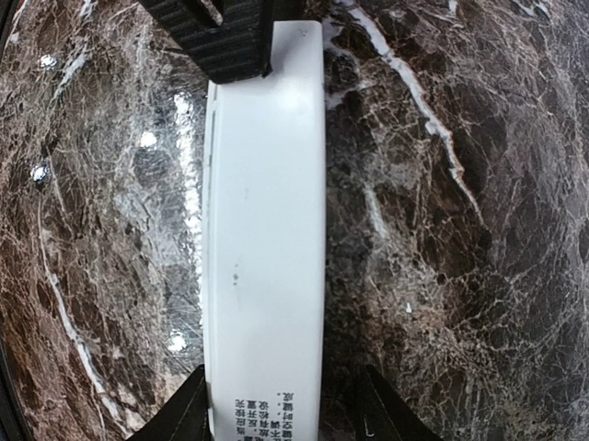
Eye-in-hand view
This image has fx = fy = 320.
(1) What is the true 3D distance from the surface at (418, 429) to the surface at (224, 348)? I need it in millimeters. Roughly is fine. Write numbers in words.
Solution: Fifty-one millimetres
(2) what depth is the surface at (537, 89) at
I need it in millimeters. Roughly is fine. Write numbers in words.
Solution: Eighty-nine millimetres
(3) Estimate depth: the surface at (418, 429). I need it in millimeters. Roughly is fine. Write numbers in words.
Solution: Fifty-six millimetres
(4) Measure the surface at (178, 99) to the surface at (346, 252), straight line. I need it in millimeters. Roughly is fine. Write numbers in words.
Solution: Eighty-three millimetres
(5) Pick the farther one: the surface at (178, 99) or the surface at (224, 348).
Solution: The surface at (178, 99)
